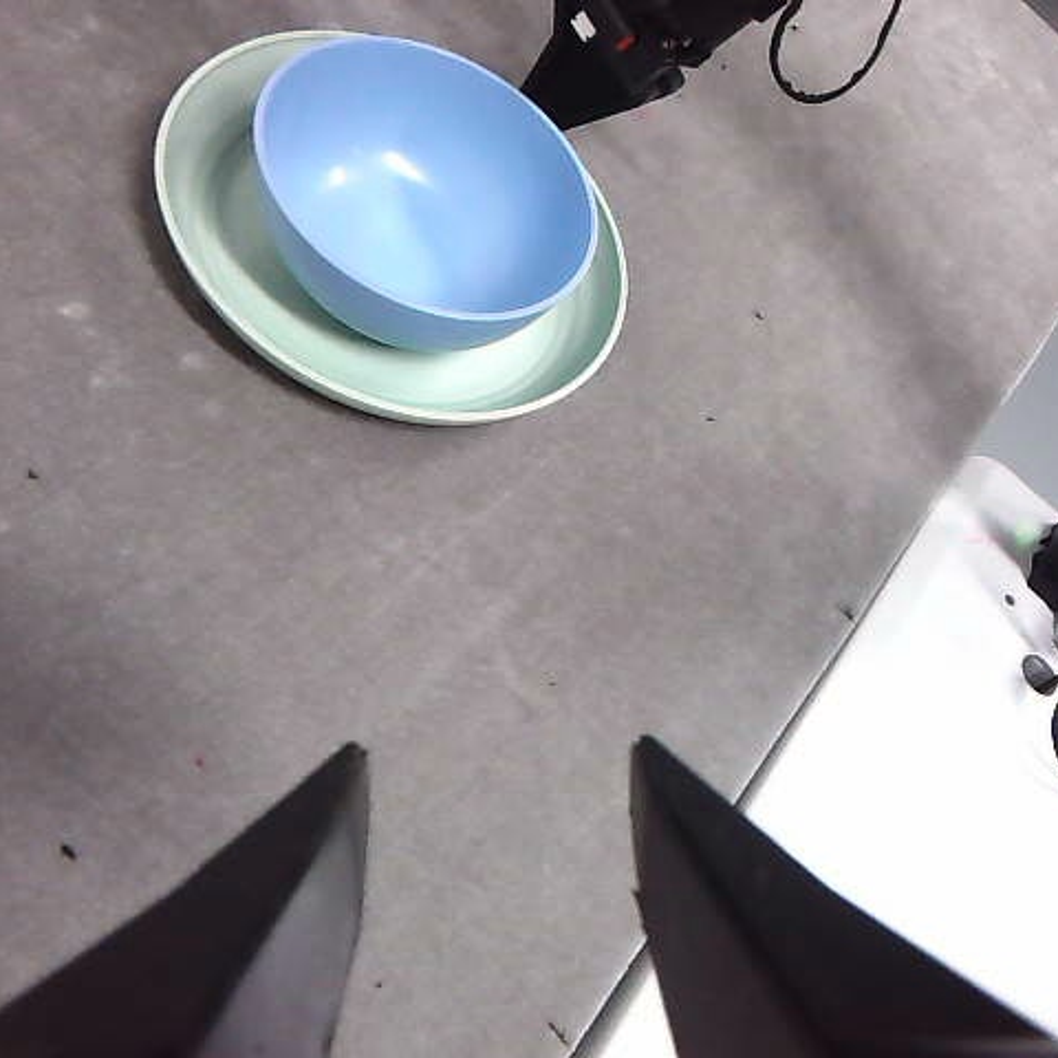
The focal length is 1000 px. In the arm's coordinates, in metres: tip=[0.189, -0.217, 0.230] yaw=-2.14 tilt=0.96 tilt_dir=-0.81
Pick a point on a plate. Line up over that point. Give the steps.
Plate: pixel (380, 375)
Going straight down, the gripper lands at: (275, 999)
Offset right in the image ≈ 0.012 m
Offset up in the image ≈ 0.225 m
Image right, in the arm's axes = (cos(yaw), sin(yaw)) = (cos(-2.14), sin(-2.14)) = (-0.539, -0.842)
Image up, in the arm's axes = (-sin(yaw), cos(yaw)) = (0.842, -0.539)
Move = offset right × image right + offset up × image up = 0.012 × (-0.539, -0.842) + 0.225 × (0.842, -0.539) = (0.183, -0.131) m
Goal = tip + move = (0.189, -0.217) + (0.183, -0.131) = (0.372, -0.348) m
Length of the move = √(0.183² + (-0.131)²) = 0.225 m
Lined up before moving (within 0.02 m)? 0.225 ≥ 0.02, so no
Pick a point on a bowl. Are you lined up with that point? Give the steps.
Bowl: pixel (424, 186)
Going straight down, the gripper lands at: (275, 999)
Offset right in the image ≈ 0.023 m
Offset up in the image ≈ 0.329 m
Image right, in the arm's axes = (cos(yaw), sin(yaw)) = (cos(-2.14), sin(-2.14)) = (-0.539, -0.842)
Image up, in the arm's axes = (-sin(yaw), cos(yaw)) = (0.842, -0.539)
Move = offset right × image right + offset up × image up = 0.023 × (-0.539, -0.842) + 0.329 × (0.842, -0.539) = (0.265, -0.197) m
Goal = tip + move = (0.189, -0.217) + (0.265, -0.197) = (0.454, -0.414) m
Length of the move = √(0.265² + (-0.197)²) = 0.330 m
Lined up (within 0.02 m)? 0.330 ≥ 0.02, so no
